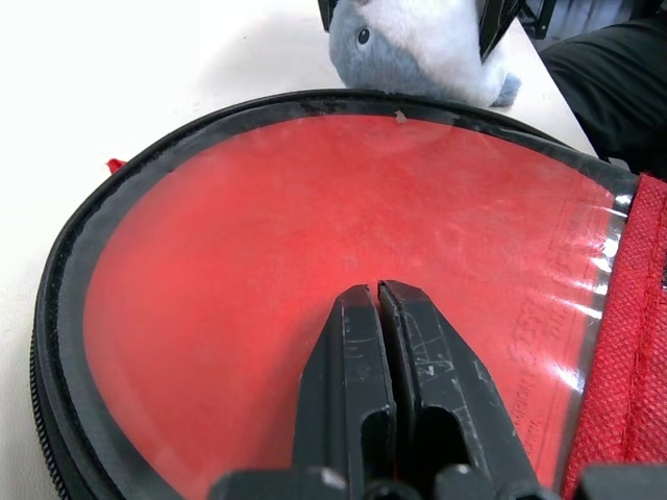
Query: Looking at this photo, what's the depth of the table tennis paddle @ (x=334, y=241)? Roughly is fine. Use a full sentence.
Result: Looking through the camera, the table tennis paddle @ (x=334, y=241) is about 13 cm away.
Query: Could you work out the distance between the point at (x=279, y=228) and the point at (x=348, y=334)? Roughly is fine. Use a full sentence.
Result: The point at (x=279, y=228) and the point at (x=348, y=334) sit about 6 cm from each other.
Query: How much distance separates the camera from the point at (x=49, y=458)? Roughly is fine. Use a full sentence.
Result: Measured from the camera, the point at (x=49, y=458) is 8 cm away.
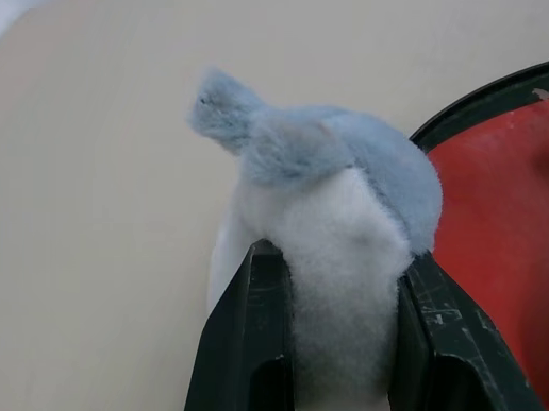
Query: Looking at this photo, what's the depth of the point at (x=380, y=399)? Roughly is fine. Use a full sentence.
Result: Looking through the camera, the point at (x=380, y=399) is about 7 cm away.
Query: Could you work out the distance between the fluffy blue-and-white tag @ (x=315, y=195) and the point at (x=232, y=127)? Roughly is fine. Use a full sentence.
Result: The fluffy blue-and-white tag @ (x=315, y=195) and the point at (x=232, y=127) sit about 2 cm from each other.
Query: How much distance separates the camera from the fluffy blue-and-white tag @ (x=315, y=195)? Roughly is fine. Use a full sentence.
Result: Measured from the camera, the fluffy blue-and-white tag @ (x=315, y=195) is 7 cm away.
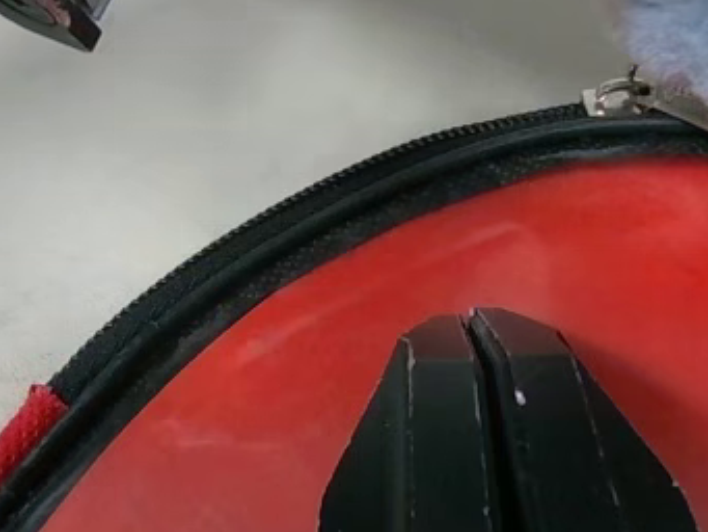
Query: Looking at this photo, what's the depth of the zip @ (x=273, y=221)? Roughly is fine. Use a full sentence.
Result: Looking through the camera, the zip @ (x=273, y=221) is about 12 cm away.
Query: Could you work out the distance between the metal slider @ (x=621, y=94) and the zip @ (x=273, y=221)? Roughly is fine. Use a full sentence.
Result: The metal slider @ (x=621, y=94) and the zip @ (x=273, y=221) sit about 5 cm from each other.
Query: How much distance separates the camera from the point at (x=528, y=169)? Roughly is fine. Use a full sentence.
Result: Measured from the camera, the point at (x=528, y=169) is 12 cm away.
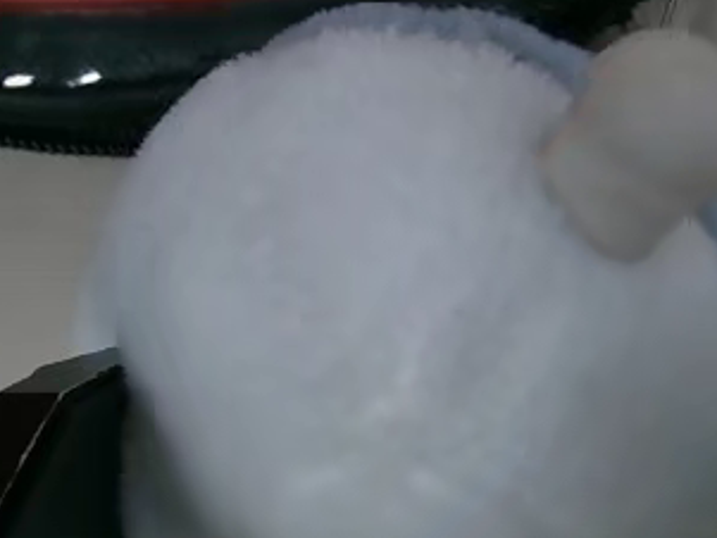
Query: Looking at this photo, what's the depth of the point at (x=279, y=210)? Roughly is fine. Use a full sentence.
Result: Looking through the camera, the point at (x=279, y=210) is about 8 cm away.
Query: Could you work out the distance between the small plush toy @ (x=434, y=434) and the point at (x=279, y=210)? Roughly is fine. Use a full sentence.
Result: The small plush toy @ (x=434, y=434) and the point at (x=279, y=210) sit about 2 cm from each other.
Query: How much distance separates the camera from the small plush toy @ (x=434, y=434)? Roughly is fine. Use a full sentence.
Result: Measured from the camera, the small plush toy @ (x=434, y=434) is 7 cm away.
